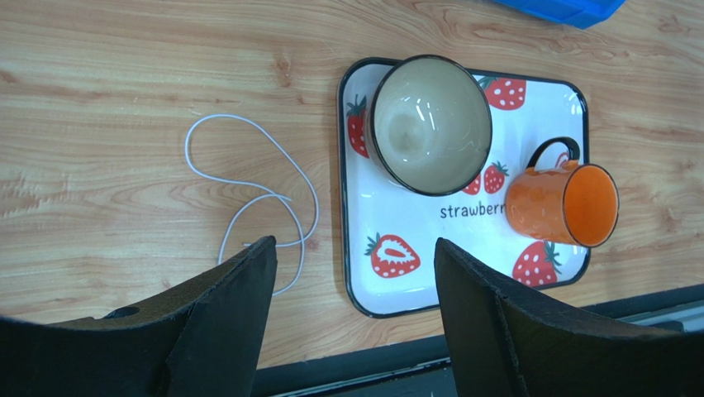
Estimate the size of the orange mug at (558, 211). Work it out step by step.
Physical span ~ 9.8 cm
Edge pixels: (538, 239), (593, 165)
Span in pixels = sqrt((593 - 538)**2 + (239 - 165)**2) = 92 px
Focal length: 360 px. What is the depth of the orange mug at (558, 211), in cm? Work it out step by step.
Distance = focal length * physical span / span in pixels = 360 * 9.8 / 92 = 38.3 cm
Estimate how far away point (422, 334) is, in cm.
40.3
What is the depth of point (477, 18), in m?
0.429
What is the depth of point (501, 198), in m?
0.440
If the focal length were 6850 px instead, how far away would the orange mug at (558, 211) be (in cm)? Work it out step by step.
Distance = focal length * physical span / span in pixels = 6850 * 9.8 / 92 = 729.7 cm
